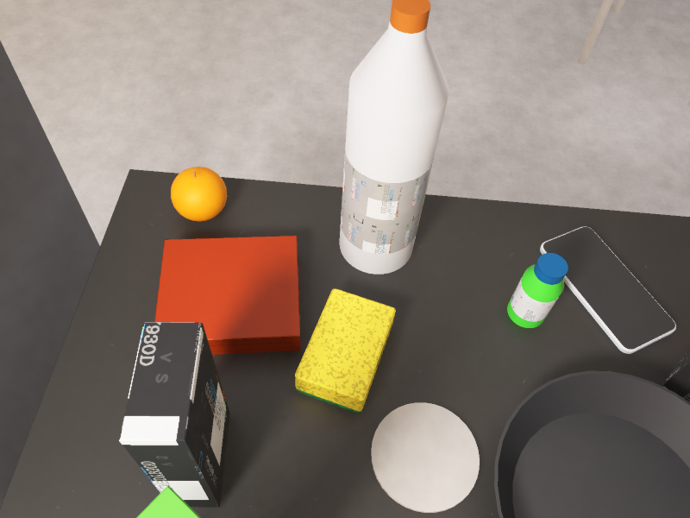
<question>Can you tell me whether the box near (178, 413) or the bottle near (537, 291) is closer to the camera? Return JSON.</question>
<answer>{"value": "box"}</answer>
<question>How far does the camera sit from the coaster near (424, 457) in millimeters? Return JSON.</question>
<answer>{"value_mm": 570}</answer>
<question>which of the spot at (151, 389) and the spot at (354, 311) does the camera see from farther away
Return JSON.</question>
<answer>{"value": "spot at (354, 311)"}</answer>
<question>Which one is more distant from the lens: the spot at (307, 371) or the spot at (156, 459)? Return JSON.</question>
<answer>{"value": "spot at (307, 371)"}</answer>
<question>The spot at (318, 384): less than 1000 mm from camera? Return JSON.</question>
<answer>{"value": true}</answer>
